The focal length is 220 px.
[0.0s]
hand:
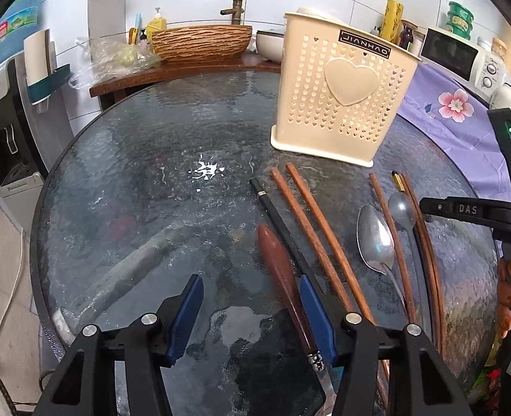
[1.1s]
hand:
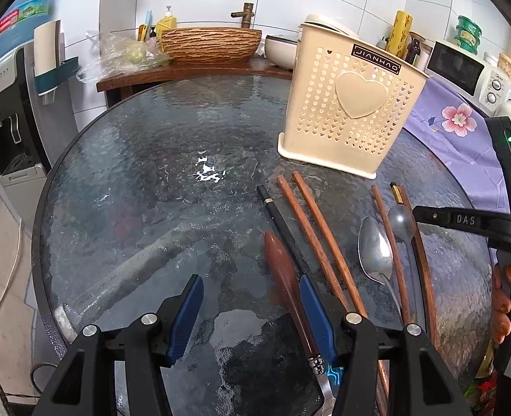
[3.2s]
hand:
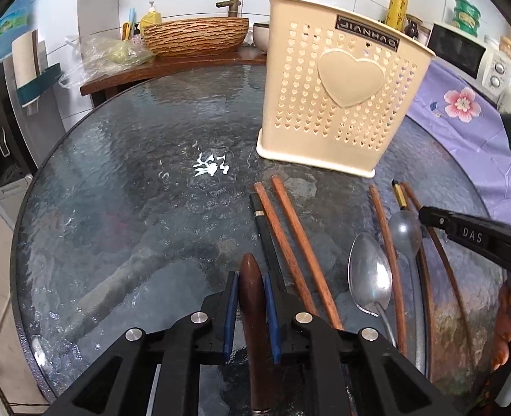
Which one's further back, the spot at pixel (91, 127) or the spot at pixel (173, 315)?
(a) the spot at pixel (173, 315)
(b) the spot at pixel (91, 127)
(b) the spot at pixel (91, 127)
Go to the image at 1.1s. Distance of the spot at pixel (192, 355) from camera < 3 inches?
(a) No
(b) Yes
(a) No
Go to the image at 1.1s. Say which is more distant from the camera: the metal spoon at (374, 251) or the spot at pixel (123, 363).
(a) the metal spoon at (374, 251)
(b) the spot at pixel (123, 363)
(a) the metal spoon at (374, 251)
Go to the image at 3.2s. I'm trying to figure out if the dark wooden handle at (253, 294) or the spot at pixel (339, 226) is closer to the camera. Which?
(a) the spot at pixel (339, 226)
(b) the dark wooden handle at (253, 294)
(b) the dark wooden handle at (253, 294)
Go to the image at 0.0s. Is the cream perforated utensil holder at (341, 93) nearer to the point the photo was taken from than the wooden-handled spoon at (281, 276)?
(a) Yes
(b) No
(b) No
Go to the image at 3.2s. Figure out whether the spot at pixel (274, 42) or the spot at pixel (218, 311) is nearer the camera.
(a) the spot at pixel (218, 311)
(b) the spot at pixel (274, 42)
(a) the spot at pixel (218, 311)
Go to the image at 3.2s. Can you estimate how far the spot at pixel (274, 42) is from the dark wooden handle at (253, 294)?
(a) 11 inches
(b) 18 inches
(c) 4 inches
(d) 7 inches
(d) 7 inches
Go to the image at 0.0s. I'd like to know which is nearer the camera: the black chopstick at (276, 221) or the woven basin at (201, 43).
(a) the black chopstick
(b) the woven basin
(a) the black chopstick
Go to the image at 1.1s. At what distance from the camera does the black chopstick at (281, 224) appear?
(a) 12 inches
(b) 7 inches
(b) 7 inches
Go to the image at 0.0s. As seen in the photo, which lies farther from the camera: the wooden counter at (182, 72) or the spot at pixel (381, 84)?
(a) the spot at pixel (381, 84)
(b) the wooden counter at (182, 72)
(b) the wooden counter at (182, 72)
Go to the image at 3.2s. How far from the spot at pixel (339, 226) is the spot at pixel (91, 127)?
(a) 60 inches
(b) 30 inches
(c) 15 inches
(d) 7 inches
(c) 15 inches
